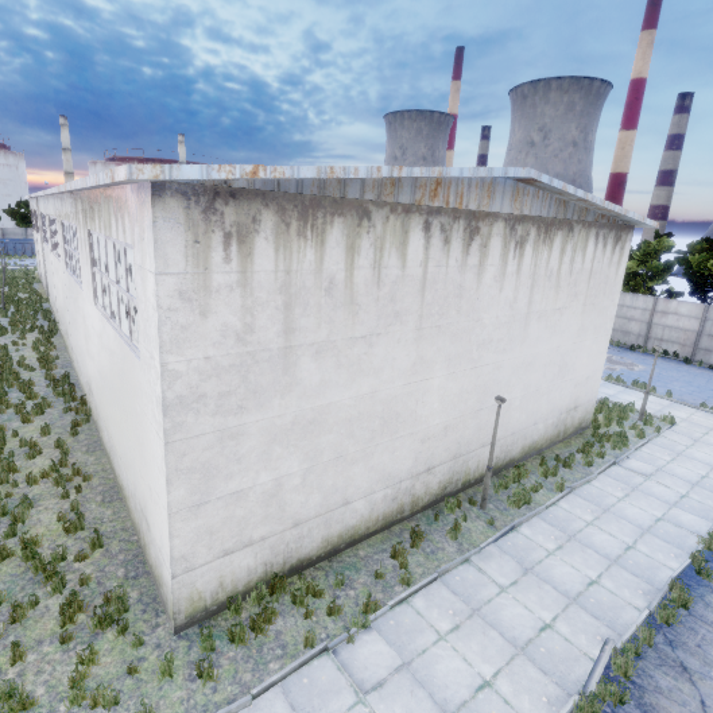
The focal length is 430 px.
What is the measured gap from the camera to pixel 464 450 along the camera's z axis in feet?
41.5

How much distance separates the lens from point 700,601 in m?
10.0

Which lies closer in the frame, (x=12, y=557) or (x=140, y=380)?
(x=140, y=380)

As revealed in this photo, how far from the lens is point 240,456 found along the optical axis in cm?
795

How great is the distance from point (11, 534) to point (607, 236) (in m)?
18.9

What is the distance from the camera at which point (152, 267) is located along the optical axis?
6.17m

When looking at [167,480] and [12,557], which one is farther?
[12,557]

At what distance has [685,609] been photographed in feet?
32.1

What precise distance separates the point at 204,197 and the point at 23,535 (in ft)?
31.1

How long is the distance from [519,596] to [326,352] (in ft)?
22.1

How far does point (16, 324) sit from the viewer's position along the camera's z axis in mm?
25978

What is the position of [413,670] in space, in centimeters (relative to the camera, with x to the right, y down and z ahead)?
(98, 552, 799)

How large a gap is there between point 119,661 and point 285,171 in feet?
28.6

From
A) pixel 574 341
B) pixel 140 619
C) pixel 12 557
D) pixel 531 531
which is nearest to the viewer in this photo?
pixel 140 619

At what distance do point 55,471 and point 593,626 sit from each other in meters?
13.5

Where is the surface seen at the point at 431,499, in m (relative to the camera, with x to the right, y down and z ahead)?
(2.07, 3.92, 12.29)

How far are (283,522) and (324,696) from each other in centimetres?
289

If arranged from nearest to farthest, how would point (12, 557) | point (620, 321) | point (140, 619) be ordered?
point (140, 619) < point (12, 557) < point (620, 321)

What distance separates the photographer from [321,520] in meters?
9.76

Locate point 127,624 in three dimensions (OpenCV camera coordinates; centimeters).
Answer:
(-427, 496, 814)

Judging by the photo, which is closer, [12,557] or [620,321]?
[12,557]

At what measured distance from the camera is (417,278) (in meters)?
9.51

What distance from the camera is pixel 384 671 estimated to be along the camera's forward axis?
7.85 metres
